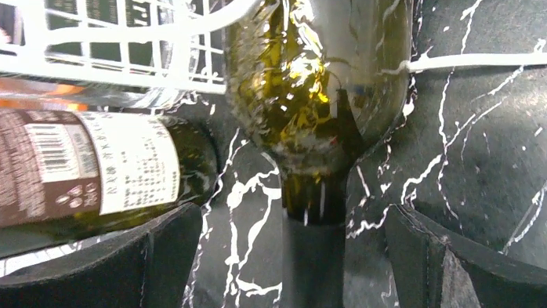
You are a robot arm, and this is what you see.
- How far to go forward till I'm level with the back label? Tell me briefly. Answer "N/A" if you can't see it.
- 4 centimetres.
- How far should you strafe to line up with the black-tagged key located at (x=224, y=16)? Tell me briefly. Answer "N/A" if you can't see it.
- N/A
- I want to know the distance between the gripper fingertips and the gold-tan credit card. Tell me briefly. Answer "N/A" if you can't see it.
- N/A
